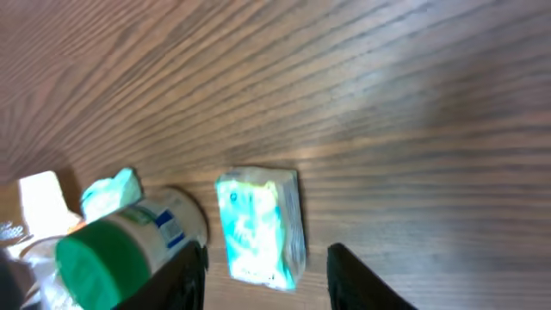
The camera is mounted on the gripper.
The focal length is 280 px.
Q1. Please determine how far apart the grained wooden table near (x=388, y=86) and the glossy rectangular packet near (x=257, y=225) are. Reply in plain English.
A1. The estimated distance from the glossy rectangular packet near (x=257, y=225) to the grained wooden table near (x=388, y=86) is 10.6 cm.

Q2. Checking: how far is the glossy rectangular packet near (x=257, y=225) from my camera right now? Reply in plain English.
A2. Measured from the camera, the glossy rectangular packet near (x=257, y=225) is 16.8 cm away.

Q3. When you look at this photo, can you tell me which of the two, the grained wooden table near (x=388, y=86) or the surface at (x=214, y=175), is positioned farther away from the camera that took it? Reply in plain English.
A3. Of the grained wooden table near (x=388, y=86) and the surface at (x=214, y=175), the camera is farther from the surface at (x=214, y=175).

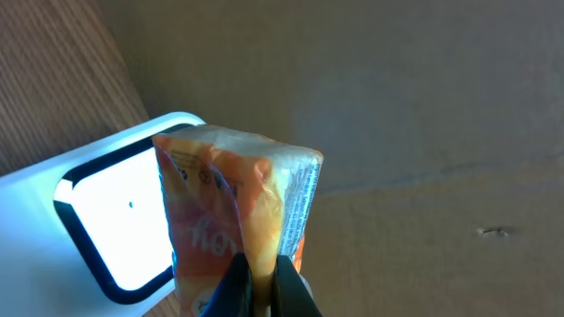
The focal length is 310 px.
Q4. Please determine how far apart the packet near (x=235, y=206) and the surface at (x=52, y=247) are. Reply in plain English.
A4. The estimated distance from the surface at (x=52, y=247) to the packet near (x=235, y=206) is 10.3 cm.

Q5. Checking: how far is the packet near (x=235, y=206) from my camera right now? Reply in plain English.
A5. Measured from the camera, the packet near (x=235, y=206) is 8.3 cm away.

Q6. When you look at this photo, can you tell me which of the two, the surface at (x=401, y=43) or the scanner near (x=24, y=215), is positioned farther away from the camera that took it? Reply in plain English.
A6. Of the surface at (x=401, y=43) and the scanner near (x=24, y=215), the camera is farther from the surface at (x=401, y=43).

